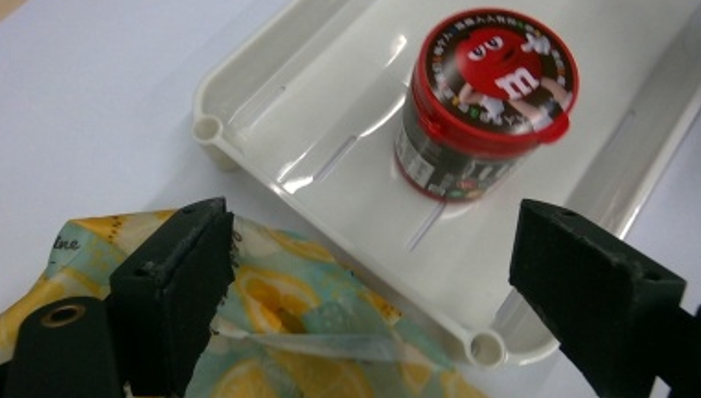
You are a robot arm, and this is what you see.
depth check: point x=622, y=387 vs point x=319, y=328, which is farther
Point x=319, y=328.
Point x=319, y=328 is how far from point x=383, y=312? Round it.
~2 centimeters.
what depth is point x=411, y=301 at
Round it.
~17 centimeters.
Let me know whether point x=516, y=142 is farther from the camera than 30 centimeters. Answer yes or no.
No.
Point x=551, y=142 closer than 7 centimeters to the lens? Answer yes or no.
No.
